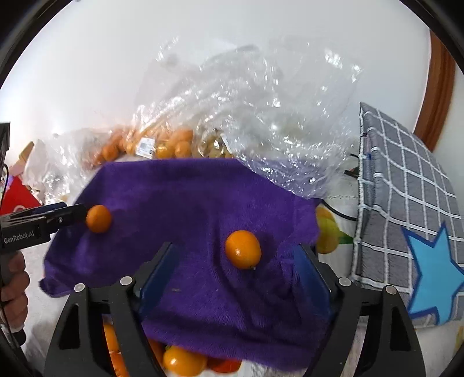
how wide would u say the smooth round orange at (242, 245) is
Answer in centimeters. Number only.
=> 3.1
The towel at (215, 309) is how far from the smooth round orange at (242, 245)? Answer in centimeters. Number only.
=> 6.3
